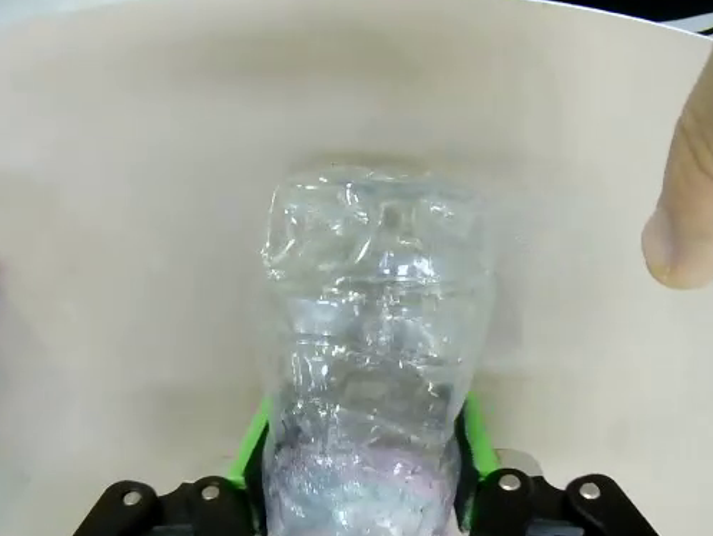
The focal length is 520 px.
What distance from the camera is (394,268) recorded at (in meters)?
0.122

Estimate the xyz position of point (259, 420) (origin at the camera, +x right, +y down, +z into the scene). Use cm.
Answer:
(-2.5, 4.0, 13.1)

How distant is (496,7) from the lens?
12.7 cm

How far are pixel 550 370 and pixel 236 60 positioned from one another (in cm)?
12.7

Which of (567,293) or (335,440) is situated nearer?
(335,440)

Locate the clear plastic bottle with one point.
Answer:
(374, 305)

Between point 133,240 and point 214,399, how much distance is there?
0.054m

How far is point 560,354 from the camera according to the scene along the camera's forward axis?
148 millimetres

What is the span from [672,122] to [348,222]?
10.3 centimetres

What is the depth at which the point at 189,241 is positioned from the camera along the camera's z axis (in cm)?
14.0

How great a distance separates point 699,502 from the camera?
0.163 meters

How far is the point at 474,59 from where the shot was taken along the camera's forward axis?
0.427 feet

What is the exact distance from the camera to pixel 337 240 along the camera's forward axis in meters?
0.123

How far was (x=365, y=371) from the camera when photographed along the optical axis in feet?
0.394

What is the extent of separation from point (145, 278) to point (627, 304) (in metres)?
0.145

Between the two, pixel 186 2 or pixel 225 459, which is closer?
pixel 186 2

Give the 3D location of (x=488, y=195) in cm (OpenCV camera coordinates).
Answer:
(3.6, -2.0, 13.8)
